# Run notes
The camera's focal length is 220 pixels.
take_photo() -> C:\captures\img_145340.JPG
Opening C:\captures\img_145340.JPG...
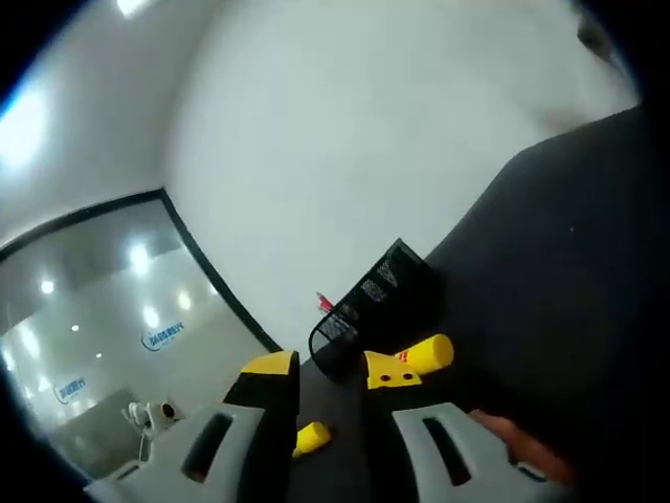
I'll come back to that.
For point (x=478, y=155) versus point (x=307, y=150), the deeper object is point (x=307, y=150).
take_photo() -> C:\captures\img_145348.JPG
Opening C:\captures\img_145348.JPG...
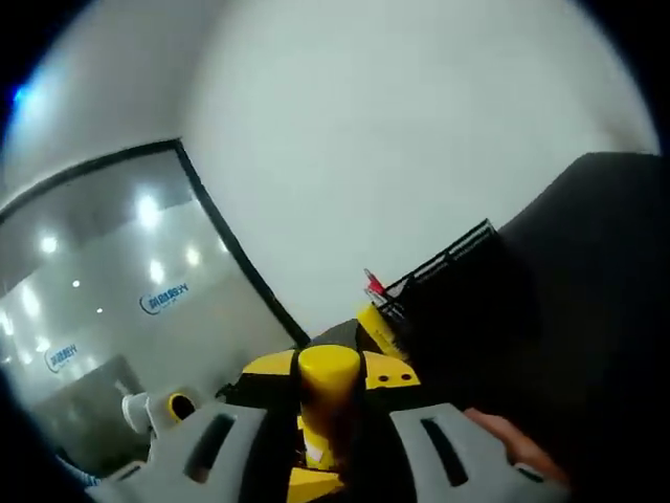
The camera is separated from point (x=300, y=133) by 65.5 cm.
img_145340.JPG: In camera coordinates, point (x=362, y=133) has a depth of 58.2 cm.
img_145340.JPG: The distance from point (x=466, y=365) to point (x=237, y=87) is 115.3 cm.
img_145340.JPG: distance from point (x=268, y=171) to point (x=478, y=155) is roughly 70.7 cm
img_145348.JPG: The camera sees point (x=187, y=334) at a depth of 72.6 cm.
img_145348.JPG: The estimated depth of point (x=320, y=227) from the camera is 74.6 cm.
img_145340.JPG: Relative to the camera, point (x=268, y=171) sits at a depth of 77.6 cm.
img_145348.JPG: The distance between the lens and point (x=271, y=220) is 86.9 cm.
